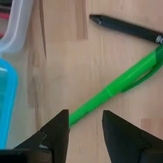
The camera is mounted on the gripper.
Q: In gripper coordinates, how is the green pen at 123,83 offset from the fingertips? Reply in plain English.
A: 38 mm to the right, 10 mm up and 42 mm forward to reach the green pen at 123,83.
